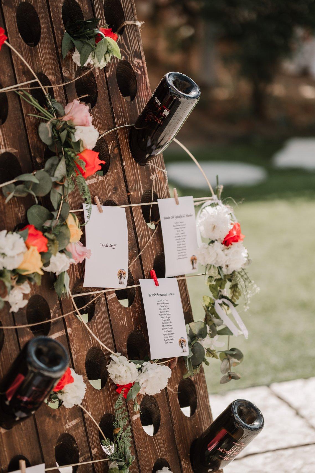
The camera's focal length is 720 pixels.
Question: What's the depth of the circular hole in wood near [96, 367] in this frame, in metres? Roughly is fine. Reply in plain English.
Answer: About 1.7 metres.

Question: Along the viewing direction, how far away is the white flower cluster near [216, 234], in metres? Roughly is fine. Reply in plain English.
Answer: It's about 1.7 metres away.

Question: Along the viewing direction, how far away is the white ribbon near [228, 319], in metres? Roughly is fine. Reply in plain English.
Answer: It's roughly 1.8 metres from the lens.

Question: From the white paper card near [106, 248], how far is the white flower cluster near [216, 234], in metres? Roughly is fine. Reply in plain English.
Answer: My estimate is 0.3 metres.

Question: Give the range difference of the floral garland near [220, 288] relative to the white carnation near [73, 391]. Measure in metres. Roughly is fine. Reply in plain English.
Answer: The floral garland near [220, 288] is 0.3 metres farther back.

Question: The white ribbon near [228, 319] is how far from the white carnation near [73, 391], in metres? Roughly is fine. Reply in plain English.
Answer: It comes to 0.4 metres.

Question: dist the circular hole in wood near [96, 367] to the floral garland near [220, 288], in metres? Roughly is fine. Reply in plain English.
Answer: The distance is about 0.4 metres.

